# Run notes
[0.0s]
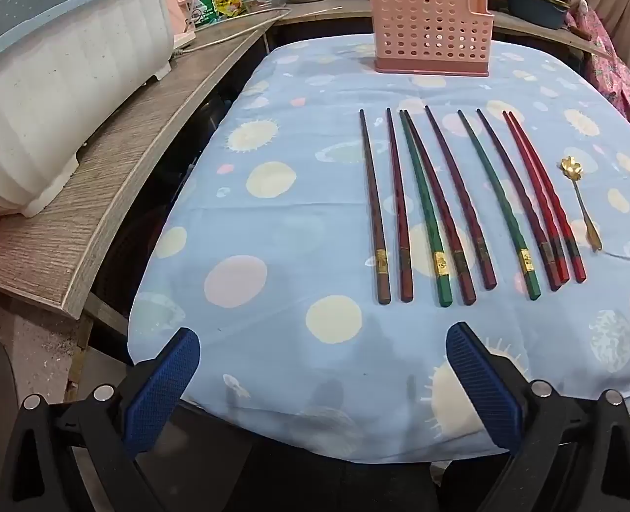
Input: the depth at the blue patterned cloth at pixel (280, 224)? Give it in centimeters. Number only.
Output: 24.4
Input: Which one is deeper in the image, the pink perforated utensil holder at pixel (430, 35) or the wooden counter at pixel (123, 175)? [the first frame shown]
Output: pink perforated utensil holder
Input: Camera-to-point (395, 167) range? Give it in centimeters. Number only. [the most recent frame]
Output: 26.0
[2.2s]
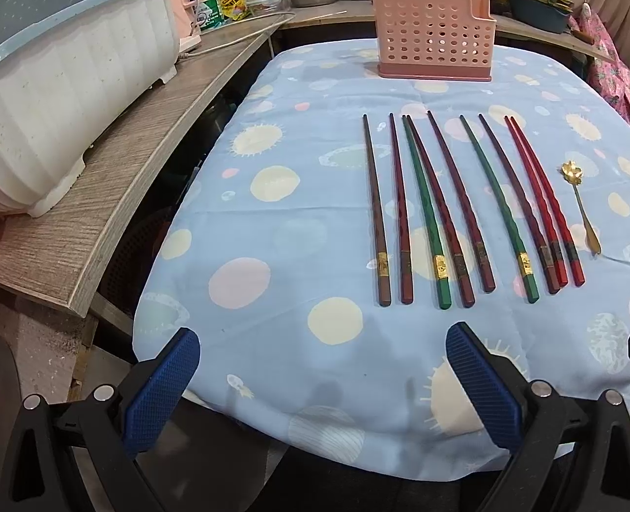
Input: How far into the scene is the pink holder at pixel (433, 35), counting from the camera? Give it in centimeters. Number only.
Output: 31.9
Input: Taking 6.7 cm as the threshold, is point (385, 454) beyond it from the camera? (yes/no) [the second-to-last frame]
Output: Yes
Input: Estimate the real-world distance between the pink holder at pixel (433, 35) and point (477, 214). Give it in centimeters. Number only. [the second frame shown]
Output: 29.4
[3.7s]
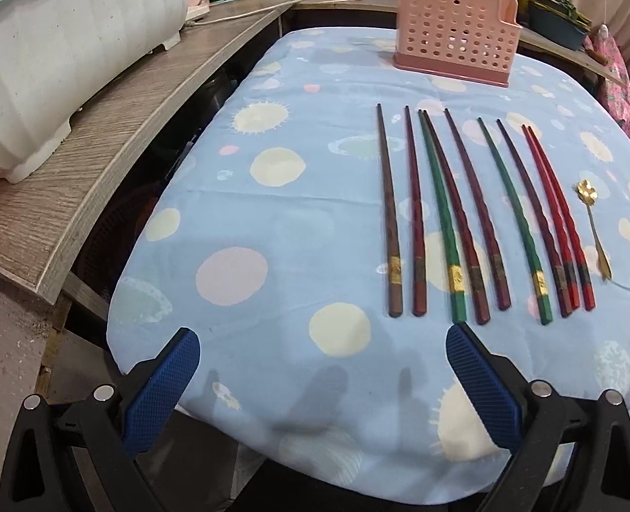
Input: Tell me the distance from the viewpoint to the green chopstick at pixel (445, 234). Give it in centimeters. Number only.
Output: 20.2
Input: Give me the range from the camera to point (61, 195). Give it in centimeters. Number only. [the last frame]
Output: 16.1
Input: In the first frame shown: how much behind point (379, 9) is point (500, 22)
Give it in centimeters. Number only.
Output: 20.3
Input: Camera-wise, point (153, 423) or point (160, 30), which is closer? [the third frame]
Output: point (153, 423)
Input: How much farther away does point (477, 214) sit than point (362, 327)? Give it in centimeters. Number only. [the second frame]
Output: 3.4
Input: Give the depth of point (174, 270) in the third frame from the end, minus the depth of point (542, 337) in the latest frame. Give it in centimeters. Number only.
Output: 7.9
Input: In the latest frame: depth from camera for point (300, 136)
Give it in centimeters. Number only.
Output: 27.5
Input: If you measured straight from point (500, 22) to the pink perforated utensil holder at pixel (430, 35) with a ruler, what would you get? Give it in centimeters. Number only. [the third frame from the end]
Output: 48.8
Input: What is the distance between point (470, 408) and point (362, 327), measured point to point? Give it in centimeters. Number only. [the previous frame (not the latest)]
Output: 8.8
